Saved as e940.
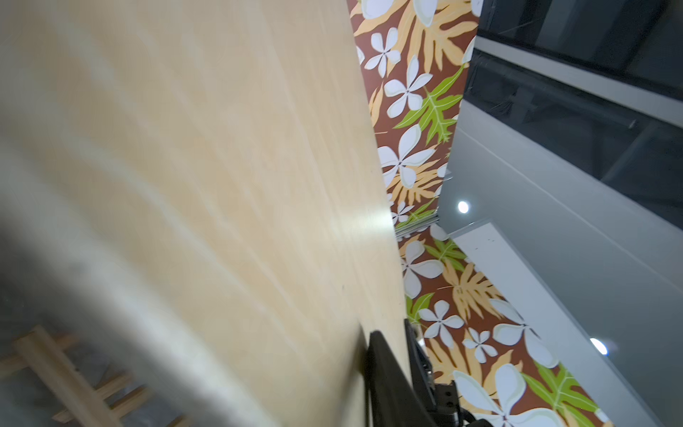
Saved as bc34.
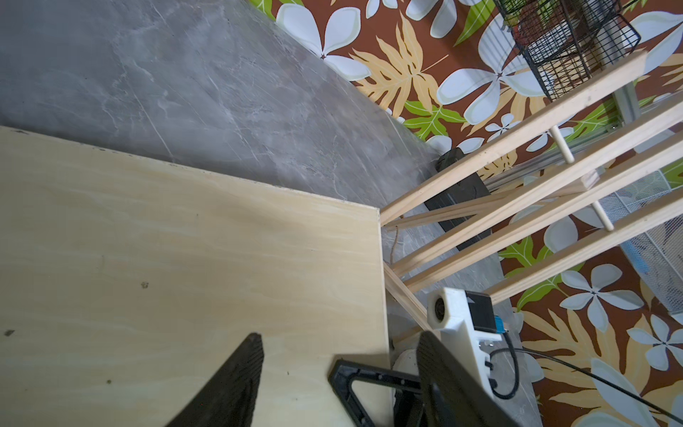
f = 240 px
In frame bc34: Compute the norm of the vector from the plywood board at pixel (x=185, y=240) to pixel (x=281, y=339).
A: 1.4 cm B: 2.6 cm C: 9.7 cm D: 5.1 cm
C
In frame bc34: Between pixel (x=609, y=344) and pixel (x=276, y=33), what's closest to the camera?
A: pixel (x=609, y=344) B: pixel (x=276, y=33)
B
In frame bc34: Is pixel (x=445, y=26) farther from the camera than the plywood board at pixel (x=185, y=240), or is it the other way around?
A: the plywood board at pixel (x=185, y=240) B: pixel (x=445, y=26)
B
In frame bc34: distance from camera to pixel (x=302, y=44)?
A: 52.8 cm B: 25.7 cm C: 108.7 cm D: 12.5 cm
A
